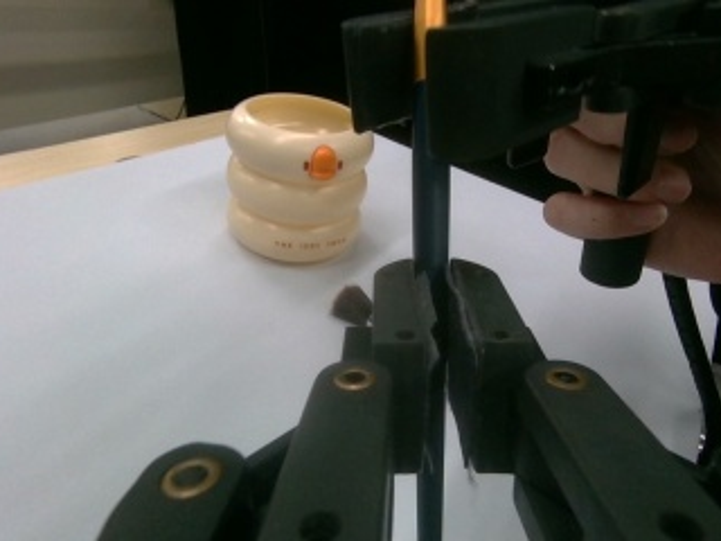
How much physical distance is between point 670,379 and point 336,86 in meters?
1.17

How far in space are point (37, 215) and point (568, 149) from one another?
0.36 metres

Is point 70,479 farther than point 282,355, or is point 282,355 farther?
point 282,355

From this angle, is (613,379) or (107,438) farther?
(613,379)

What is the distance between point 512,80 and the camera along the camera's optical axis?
89 millimetres

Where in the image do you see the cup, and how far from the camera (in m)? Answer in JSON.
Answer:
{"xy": [298, 174], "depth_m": 0.316}

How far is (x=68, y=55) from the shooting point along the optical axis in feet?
4.62

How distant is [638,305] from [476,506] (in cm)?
25.1

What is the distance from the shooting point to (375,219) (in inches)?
17.17

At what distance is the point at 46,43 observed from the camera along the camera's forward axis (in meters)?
1.36

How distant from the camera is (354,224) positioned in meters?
0.38

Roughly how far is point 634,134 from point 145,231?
0.34 meters

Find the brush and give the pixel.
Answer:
[429,204]

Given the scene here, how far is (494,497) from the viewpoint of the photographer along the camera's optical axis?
0.23 meters

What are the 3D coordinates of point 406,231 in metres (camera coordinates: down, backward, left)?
(-0.035, -0.430, -0.041)

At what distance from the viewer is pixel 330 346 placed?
11.87 inches

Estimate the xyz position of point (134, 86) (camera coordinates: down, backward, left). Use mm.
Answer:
(-586, -1590, 719)

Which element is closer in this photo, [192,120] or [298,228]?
[298,228]

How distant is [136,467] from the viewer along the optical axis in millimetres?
223
